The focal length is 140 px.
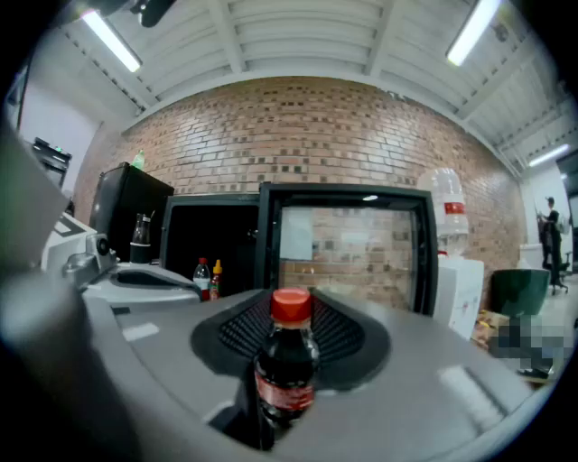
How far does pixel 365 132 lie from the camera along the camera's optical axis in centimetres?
77.1

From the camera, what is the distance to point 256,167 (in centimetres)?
77.1

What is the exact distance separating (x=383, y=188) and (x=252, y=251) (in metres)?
0.586

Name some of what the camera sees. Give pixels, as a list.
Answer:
- cola bottle (285,374)

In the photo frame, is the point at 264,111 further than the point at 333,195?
Yes

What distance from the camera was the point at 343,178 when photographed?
2.399 feet

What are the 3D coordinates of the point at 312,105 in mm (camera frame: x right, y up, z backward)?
(167, 914, -825)

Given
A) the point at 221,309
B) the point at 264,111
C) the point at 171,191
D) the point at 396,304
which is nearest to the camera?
the point at 221,309

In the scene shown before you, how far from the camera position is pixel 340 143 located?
766 mm

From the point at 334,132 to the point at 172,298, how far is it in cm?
105.1

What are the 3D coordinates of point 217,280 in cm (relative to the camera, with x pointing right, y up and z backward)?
(-25.0, -18.8, -41.7)

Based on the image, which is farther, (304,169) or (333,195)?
(304,169)

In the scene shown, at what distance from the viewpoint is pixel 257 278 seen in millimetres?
246

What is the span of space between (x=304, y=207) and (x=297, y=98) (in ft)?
3.656

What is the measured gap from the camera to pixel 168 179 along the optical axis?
0.815m

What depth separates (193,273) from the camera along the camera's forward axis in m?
0.448

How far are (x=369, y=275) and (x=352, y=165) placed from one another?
0.709m

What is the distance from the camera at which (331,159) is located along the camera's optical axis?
0.752m
